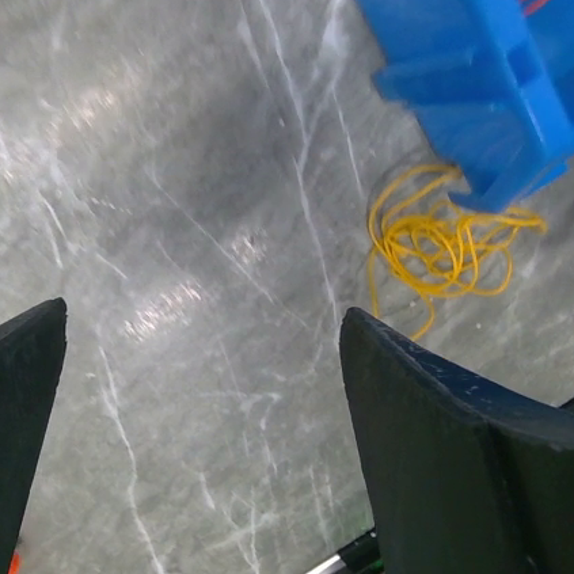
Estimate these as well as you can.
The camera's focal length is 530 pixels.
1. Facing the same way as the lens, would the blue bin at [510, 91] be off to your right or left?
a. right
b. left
a.
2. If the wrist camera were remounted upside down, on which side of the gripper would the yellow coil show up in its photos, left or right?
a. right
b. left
b.
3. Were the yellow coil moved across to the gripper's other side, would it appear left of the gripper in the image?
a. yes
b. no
a.
